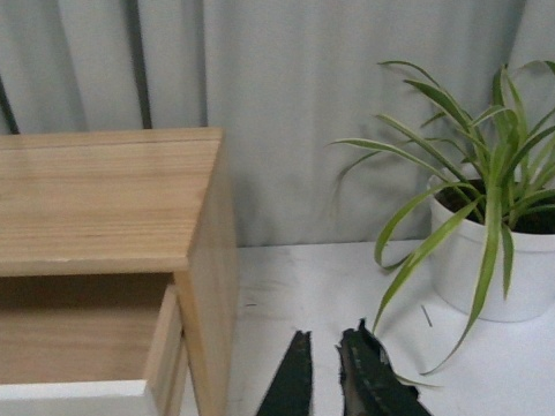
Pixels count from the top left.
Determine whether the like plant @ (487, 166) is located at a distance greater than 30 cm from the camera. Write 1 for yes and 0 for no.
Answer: 1
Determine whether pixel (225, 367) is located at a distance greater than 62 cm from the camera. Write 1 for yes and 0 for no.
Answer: 0
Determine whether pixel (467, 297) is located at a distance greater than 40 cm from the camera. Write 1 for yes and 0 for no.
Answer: 1
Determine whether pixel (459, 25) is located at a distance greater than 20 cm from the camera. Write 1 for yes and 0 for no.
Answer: 1
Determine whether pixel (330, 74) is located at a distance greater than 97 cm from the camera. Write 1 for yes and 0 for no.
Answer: 0
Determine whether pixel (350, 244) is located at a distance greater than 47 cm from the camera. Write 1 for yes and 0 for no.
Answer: 1
